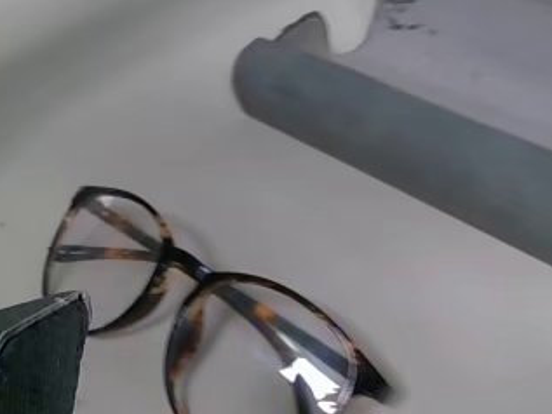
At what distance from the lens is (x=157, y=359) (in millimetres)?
202

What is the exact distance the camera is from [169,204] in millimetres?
261

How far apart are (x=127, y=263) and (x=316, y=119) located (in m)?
0.094

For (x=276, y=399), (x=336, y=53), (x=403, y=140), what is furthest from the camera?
(x=336, y=53)

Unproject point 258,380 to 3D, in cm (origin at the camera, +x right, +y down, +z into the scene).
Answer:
(-0.5, 4.9, 19.2)

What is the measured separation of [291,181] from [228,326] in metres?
0.076

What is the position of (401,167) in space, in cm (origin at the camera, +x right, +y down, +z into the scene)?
(4.5, -1.4, 25.3)

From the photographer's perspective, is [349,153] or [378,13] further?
[378,13]

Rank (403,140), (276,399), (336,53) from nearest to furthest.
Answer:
1. (276,399)
2. (403,140)
3. (336,53)

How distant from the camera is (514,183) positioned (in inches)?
8.90

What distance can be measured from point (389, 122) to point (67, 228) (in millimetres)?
120

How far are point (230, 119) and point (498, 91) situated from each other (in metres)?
0.114

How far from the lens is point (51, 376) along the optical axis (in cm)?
8.3

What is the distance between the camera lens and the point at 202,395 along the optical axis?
190 mm

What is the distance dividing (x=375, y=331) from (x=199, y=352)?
0.053 m

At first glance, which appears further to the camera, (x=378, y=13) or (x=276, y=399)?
(x=378, y=13)

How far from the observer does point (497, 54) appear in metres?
0.308

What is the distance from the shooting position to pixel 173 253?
0.206 meters

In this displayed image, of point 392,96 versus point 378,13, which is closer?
point 392,96

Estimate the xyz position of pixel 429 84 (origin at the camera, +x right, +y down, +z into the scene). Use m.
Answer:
(0.067, -0.053, 0.308)

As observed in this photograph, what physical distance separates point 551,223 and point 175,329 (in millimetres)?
123

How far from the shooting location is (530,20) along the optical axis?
0.302 metres

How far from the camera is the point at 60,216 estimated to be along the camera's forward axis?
26.1 centimetres
